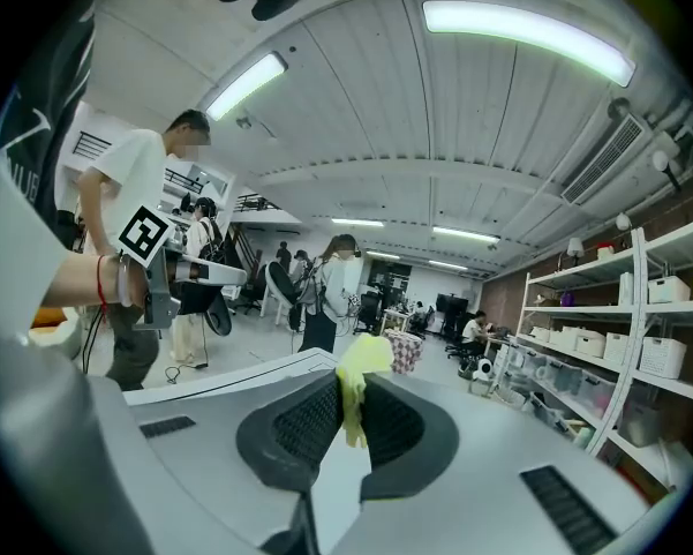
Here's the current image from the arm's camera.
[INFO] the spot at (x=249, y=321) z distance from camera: 3.1 metres.
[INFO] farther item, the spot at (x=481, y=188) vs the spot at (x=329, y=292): The spot at (x=481, y=188).
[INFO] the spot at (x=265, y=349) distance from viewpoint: 2.3 metres.
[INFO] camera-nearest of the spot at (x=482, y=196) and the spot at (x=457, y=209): The spot at (x=482, y=196).
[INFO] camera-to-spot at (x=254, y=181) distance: 3.4 metres.
